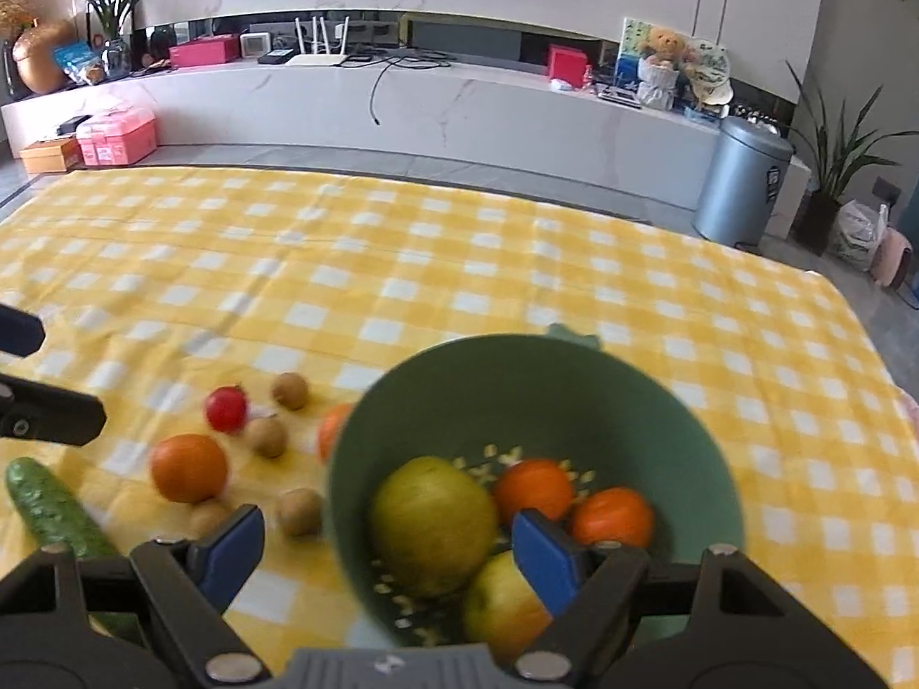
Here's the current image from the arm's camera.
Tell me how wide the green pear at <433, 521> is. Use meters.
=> About 0.060 meters
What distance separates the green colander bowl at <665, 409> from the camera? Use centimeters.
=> About 25.6 centimeters
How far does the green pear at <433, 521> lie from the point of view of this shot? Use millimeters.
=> About 224 millimeters
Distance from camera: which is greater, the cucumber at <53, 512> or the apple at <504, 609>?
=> The cucumber
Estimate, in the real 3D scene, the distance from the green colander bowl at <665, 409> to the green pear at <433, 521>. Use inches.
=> About 5.6 inches
